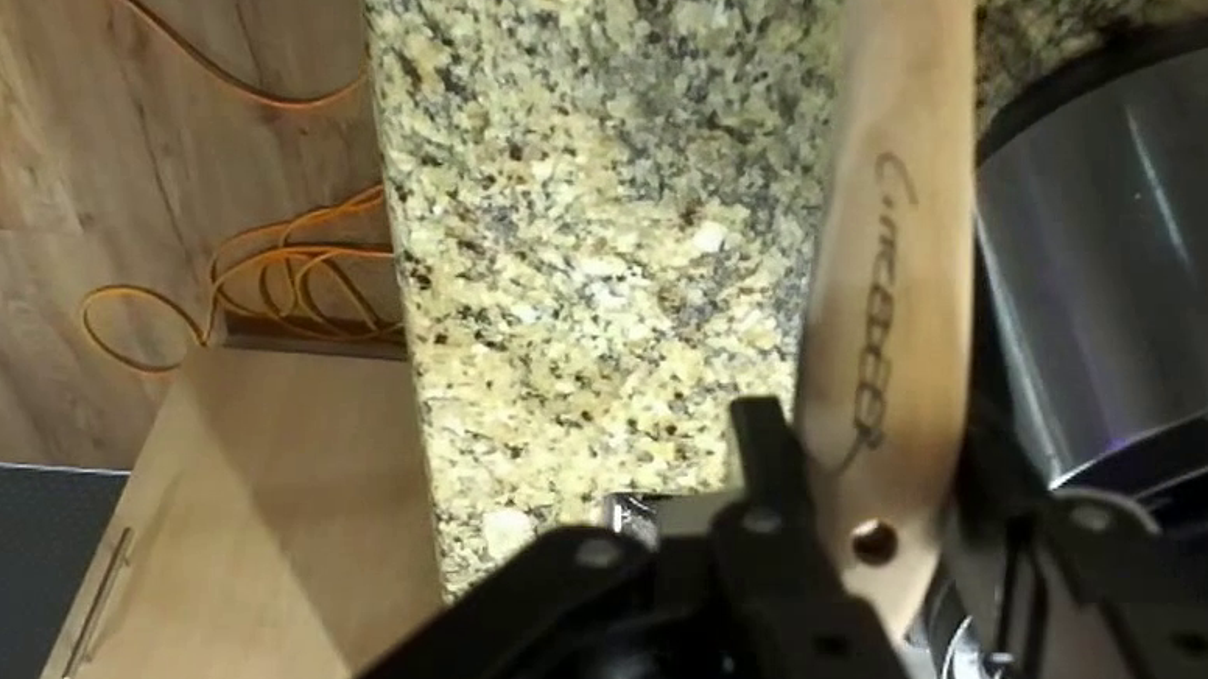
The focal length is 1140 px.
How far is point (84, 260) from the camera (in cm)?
171.6
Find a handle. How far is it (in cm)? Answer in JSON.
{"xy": [881, 376], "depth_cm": 15.3}
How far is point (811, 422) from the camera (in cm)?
15.6
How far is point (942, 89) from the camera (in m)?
0.158
